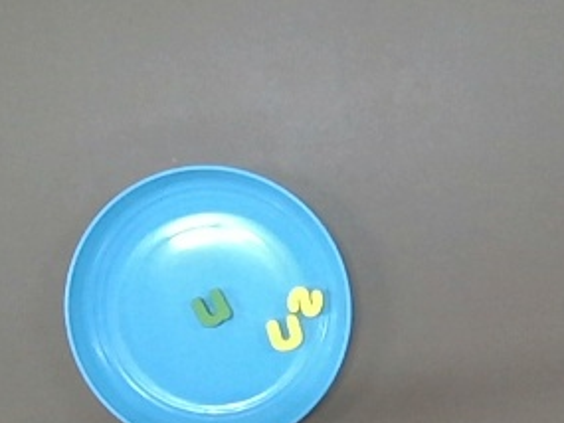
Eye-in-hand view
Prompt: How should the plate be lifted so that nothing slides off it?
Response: Grip it by the rim and keep it level as you lift.

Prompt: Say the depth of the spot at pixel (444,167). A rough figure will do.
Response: 21 inches

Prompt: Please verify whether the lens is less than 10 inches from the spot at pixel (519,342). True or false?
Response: false

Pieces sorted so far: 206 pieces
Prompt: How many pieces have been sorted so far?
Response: 206 pieces have been sorted so far.

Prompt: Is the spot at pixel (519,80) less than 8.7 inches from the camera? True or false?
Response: false

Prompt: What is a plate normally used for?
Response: Serving or holding food

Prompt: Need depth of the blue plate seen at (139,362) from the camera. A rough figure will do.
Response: 21 inches

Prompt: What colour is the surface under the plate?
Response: The surface under the plate is grey.

